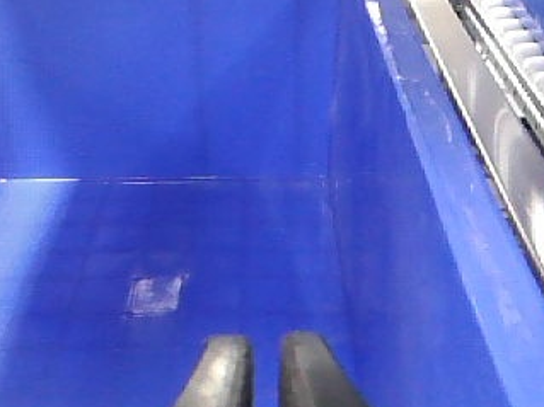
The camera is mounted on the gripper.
What is the depth value of the spot at pixel x=128, y=356? Answer in a sentence. From the viewpoint of this photo, the spot at pixel x=128, y=356 is 43.6 cm away.
Which of the spot at pixel x=435, y=114 and the spot at pixel x=188, y=200 is at the greater distance from the camera? Answer in a sentence. Depth comparison of the spot at pixel x=435, y=114 and the spot at pixel x=188, y=200: the farther is the spot at pixel x=188, y=200.
nearer the camera? the spot at pixel x=393, y=281 or the spot at pixel x=318, y=135
Answer in a sentence. Between the spot at pixel x=393, y=281 and the spot at pixel x=318, y=135, the one more in the foreground is the spot at pixel x=393, y=281.
Q: distance between the spot at pixel x=128, y=356 and the spot at pixel x=491, y=60? Answer in a sentence. The spot at pixel x=128, y=356 and the spot at pixel x=491, y=60 are 55.7 cm apart.
For this image, determine the depth of the spot at pixel x=491, y=60. Answer in a sentence. The camera sees the spot at pixel x=491, y=60 at a depth of 85.1 cm.
does the spot at pixel x=62, y=28 exceed 23 cm in distance from the camera
Answer yes or no. Yes
Give an estimate of the distance between the spot at pixel x=62, y=28 and the spot at pixel x=188, y=200. Answer in a sentence. As the crow flies, the spot at pixel x=62, y=28 to the spot at pixel x=188, y=200 is 14.0 cm.
